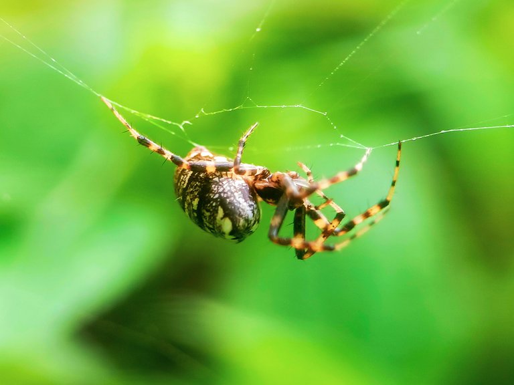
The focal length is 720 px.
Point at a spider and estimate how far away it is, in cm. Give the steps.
Position in the image: (250, 185)
Edge pixels: (102, 99), (375, 223)
Size in the image = √((375 − 102)² + (223 − 99)²) = 300 px
Physical size ≈ 2.5 cm
Depth = focal length × physical size / size in the image = 720 × 2.5 / 300 = 6.0 cm
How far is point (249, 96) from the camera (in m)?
0.066
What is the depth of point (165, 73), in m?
0.066
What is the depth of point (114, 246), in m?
0.064
